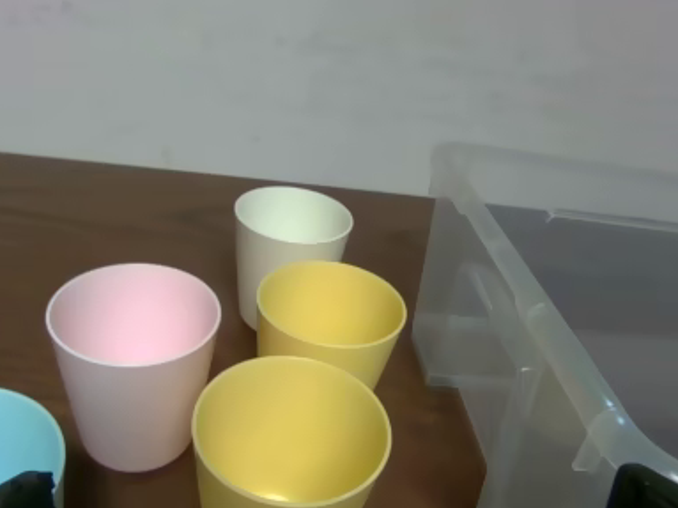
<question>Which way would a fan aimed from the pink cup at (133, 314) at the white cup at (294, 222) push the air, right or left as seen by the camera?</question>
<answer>right</answer>
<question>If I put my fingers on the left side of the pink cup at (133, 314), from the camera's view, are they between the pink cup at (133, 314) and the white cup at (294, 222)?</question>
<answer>no</answer>
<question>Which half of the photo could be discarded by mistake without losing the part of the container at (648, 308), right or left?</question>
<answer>left</answer>
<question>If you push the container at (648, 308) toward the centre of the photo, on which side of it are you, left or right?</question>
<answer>right</answer>
